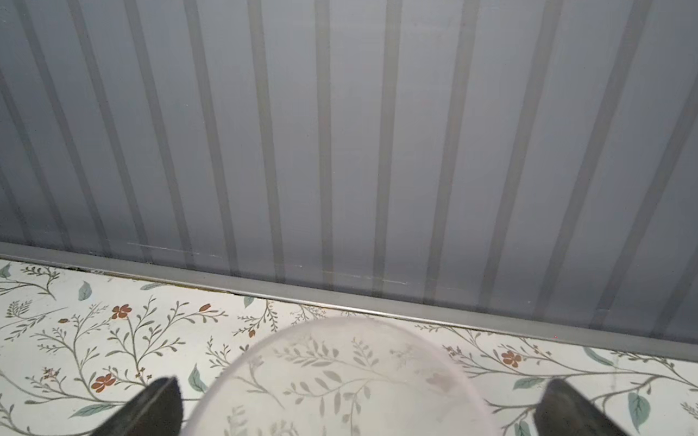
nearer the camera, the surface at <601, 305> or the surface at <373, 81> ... The surface at <373, 81>
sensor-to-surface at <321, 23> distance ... 28 centimetres
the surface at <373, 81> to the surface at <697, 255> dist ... 32 centimetres
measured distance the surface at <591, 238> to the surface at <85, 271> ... 54 centimetres
